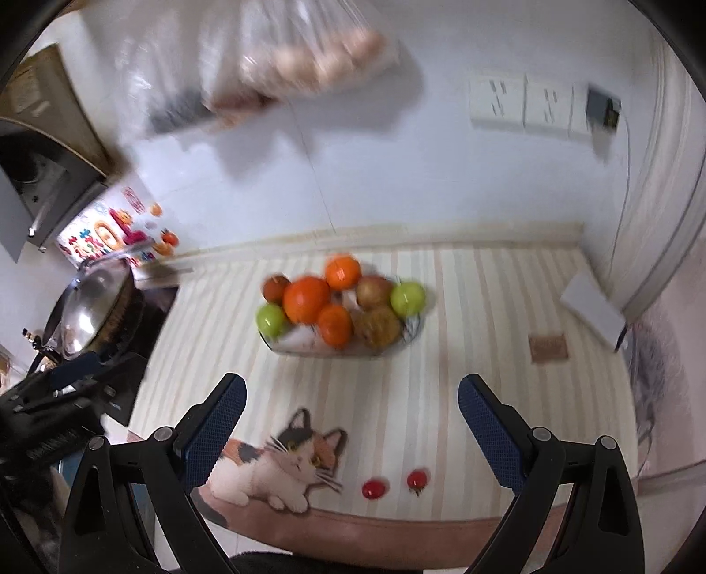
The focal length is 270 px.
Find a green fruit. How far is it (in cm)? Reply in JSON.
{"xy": [408, 297], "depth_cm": 38.8}
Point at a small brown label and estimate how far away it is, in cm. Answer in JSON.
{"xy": [545, 347], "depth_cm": 35.9}
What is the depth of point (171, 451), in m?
0.060
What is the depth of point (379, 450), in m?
0.337
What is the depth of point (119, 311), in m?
0.462
